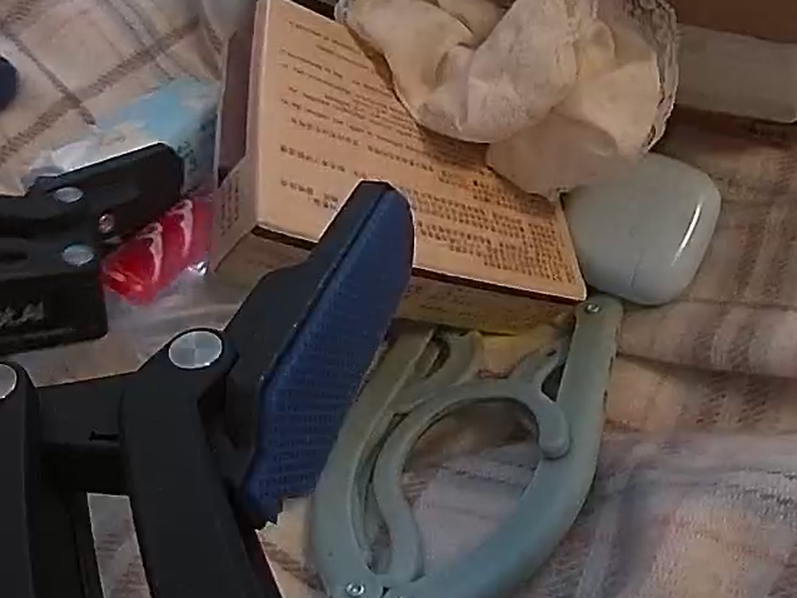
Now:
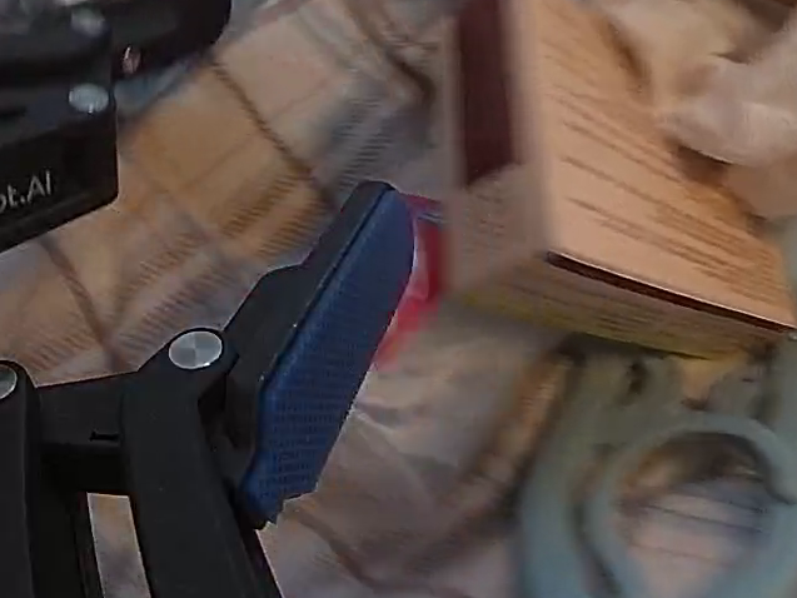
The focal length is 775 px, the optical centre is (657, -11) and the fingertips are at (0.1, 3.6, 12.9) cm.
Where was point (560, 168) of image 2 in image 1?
[280, 160]
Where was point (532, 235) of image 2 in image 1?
[246, 216]
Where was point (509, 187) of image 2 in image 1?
[238, 179]
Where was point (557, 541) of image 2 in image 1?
[344, 497]
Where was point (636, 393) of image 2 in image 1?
[439, 367]
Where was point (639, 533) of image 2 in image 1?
[425, 491]
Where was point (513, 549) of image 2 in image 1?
[309, 505]
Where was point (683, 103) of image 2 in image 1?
[432, 94]
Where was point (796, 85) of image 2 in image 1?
[515, 62]
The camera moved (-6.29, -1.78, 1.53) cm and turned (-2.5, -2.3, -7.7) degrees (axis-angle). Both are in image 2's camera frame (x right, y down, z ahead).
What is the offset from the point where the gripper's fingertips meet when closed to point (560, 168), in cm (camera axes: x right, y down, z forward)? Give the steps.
In image 1: (280, 160)
Lens distortion: too large to triangulate
Depth ~ 14.7 cm
Right of the camera = (x - centre x) * depth / focal length = (560 - 657) * 14.7 / 775 = -1.8 cm
Down from the camera = (y - centre y) * depth / focal length = (168 - (-11)) * 14.7 / 775 = 3.4 cm
Offset = (right, down, depth) - fingertips = (-1.8, 3.4, 14.7) - (0.1, 3.6, 12.9) = (-1.9, -0.2, 1.8) cm
Between the fingers? no
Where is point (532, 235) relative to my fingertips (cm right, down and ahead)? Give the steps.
In image 1: (246, 216)
Lens distortion: too large to triangulate
Depth ~ 13.6 cm
Right of the camera ~ -2.3 cm
Down from the camera ~ 4.5 cm
Offset = (right, down, depth) - fingertips = (-2.3, 4.5, 13.6) - (0.1, 3.6, 12.9) = (-2.4, 0.9, 0.7) cm
Between the fingers? maybe
